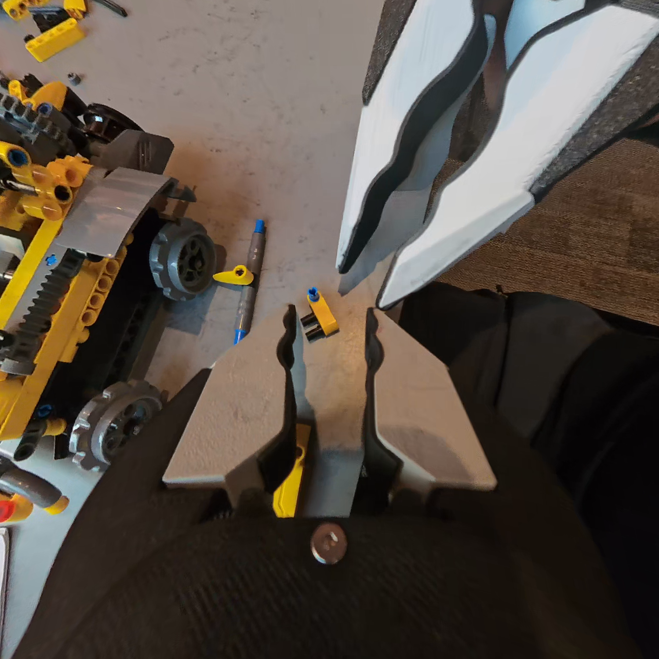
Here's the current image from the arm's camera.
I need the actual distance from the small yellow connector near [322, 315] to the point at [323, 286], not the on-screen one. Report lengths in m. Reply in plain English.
Around 0.021m.
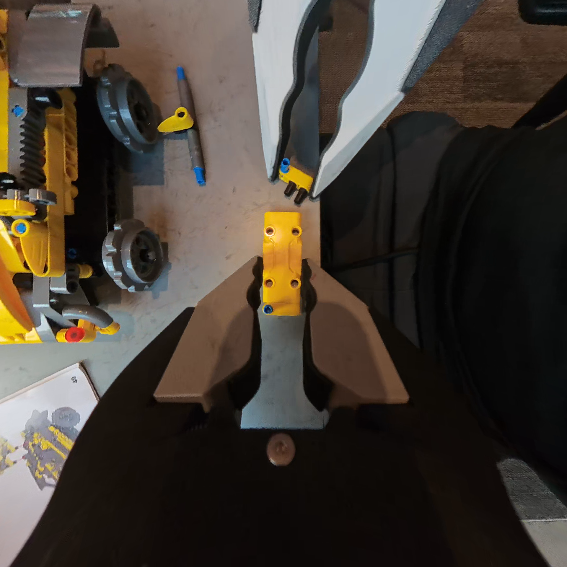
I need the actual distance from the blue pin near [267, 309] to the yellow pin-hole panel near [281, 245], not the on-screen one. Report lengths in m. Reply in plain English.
Around 0.040m.
